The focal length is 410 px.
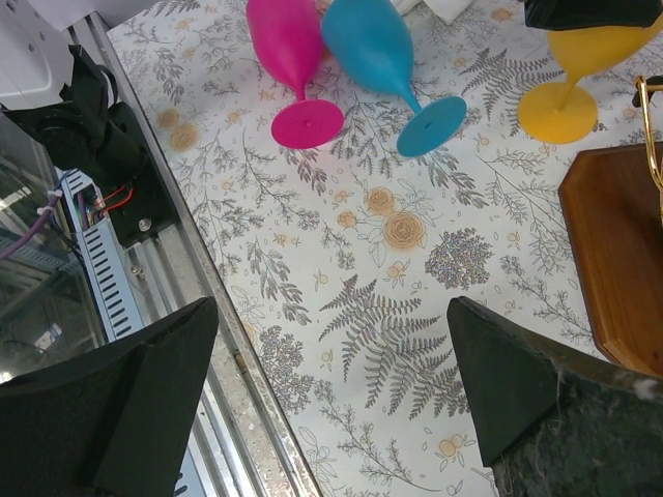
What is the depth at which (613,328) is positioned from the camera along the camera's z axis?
1.050ft

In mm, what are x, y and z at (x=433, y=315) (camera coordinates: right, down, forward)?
(88, 56, 363)

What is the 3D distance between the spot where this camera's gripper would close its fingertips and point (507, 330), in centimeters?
6.3

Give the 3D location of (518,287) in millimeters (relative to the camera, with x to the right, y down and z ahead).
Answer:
(162, 30, 357)

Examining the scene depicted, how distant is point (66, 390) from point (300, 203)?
14.42 inches

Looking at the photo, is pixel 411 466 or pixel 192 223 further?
pixel 192 223

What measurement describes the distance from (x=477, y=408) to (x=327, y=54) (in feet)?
1.544

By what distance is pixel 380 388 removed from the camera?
0.350m

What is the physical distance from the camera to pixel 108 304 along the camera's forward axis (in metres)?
0.426

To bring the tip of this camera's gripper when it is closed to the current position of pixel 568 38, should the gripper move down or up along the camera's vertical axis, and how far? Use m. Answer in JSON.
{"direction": "up", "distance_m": 0.175}

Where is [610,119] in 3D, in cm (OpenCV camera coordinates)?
(27.1, -13.2, 39.5)

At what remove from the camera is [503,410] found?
0.334ft

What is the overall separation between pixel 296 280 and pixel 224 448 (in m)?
0.164

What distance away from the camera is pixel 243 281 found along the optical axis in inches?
16.06

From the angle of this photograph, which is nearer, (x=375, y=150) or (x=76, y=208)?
(x=375, y=150)

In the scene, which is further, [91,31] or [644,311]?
[91,31]

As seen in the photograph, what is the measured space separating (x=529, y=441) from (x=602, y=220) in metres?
0.331

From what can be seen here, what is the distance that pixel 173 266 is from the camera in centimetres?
42.9

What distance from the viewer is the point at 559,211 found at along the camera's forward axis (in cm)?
37.4

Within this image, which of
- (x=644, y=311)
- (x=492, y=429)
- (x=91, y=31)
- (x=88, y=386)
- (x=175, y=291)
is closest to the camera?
(x=88, y=386)

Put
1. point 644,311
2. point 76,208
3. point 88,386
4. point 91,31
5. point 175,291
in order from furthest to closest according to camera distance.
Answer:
point 91,31 > point 76,208 > point 175,291 > point 644,311 > point 88,386

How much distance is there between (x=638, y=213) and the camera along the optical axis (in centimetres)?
34.7

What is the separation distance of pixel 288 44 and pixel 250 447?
1.296ft

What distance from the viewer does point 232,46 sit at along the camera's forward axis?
1.720 feet

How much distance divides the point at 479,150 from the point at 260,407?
1.070ft

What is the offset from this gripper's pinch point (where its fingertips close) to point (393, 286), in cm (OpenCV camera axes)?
(5.5, 1.2, 22.9)

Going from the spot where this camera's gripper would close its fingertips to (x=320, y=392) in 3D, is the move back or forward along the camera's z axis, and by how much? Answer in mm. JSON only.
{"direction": "forward", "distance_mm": 209}
